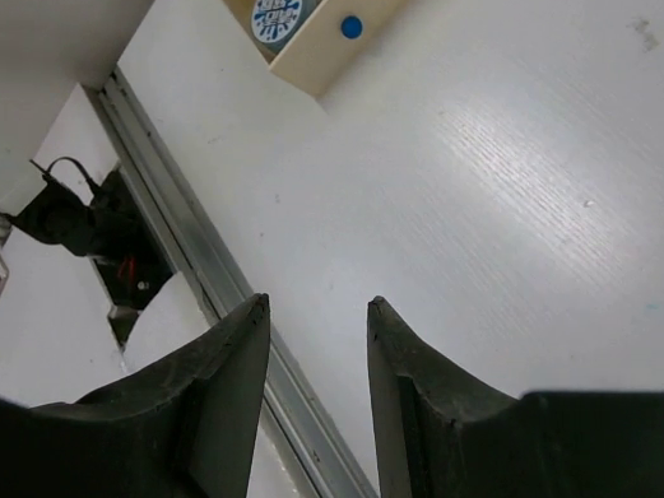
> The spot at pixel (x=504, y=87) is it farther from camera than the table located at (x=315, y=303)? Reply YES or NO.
NO
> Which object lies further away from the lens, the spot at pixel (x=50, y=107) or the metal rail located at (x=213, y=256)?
the spot at pixel (x=50, y=107)
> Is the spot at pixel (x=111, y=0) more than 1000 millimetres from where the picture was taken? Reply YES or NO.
NO
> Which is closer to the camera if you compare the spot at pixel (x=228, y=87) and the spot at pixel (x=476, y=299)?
the spot at pixel (x=476, y=299)
